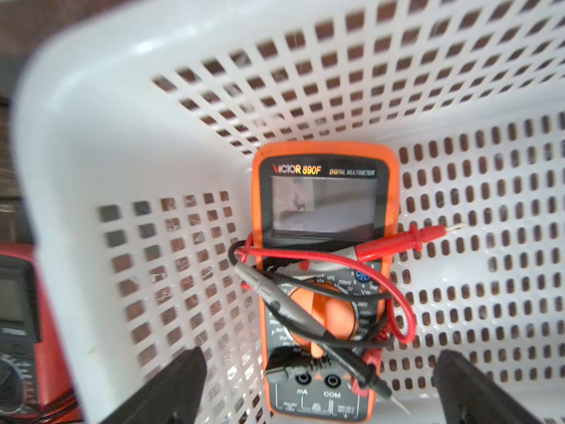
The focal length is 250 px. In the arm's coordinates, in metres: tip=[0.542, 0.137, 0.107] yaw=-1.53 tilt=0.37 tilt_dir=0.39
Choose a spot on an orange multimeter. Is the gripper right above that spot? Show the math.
Orange multimeter: pixel (325, 280)
Spot straight below the gripper: (328, 313)
Offset right in the image ~ -0.002 m
Offset up in the image ~ 0.015 m
Image right, in the arm's axes = (cos(yaw), sin(yaw)) = (cos(-1.53), sin(-1.53)) = (0.041, -0.999)
Image up, in the arm's axes = (-sin(yaw), cos(yaw)) = (0.999, 0.041)
Move = offset right * image right + offset up * image up = -0.002 * (0.041, -0.999) + 0.015 * (0.999, 0.041) = (0.015, 0.003) m
New position = tip + move = (0.542, 0.137) + (0.015, 0.003) = (0.557, 0.140) m
Length of the move = sqrt(0.015**2 + 0.003**2) = 0.015 m
Lined up (within 0.02 m)? 0.015 < 0.02, so yes
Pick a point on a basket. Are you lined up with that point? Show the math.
Basket: pixel (70, 190)
Spot straight below the gripper: (328, 313)
Offset right in the image ~ -0.090 m
Offset up in the image ~ 0.060 m
Image right, in the arm's axes = (cos(yaw), sin(yaw)) = (cos(-1.53), sin(-1.53)) = (0.041, -0.999)
Image up, in the arm's axes = (-sin(yaw), cos(yaw)) = (0.999, 0.041)
Move = offset right * image right + offset up * image up = -0.090 * (0.041, -0.999) + 0.060 * (0.999, 0.041) = (0.056, 0.092) m
New position = tip + move = (0.542, 0.137) + (0.056, 0.092) = (0.598, 0.229) m
Length of the move = sqrt(0.056**2 + 0.092**2) = 0.108 m
Lined up (within 0.02 m)? 0.108 >= 0.02, so no
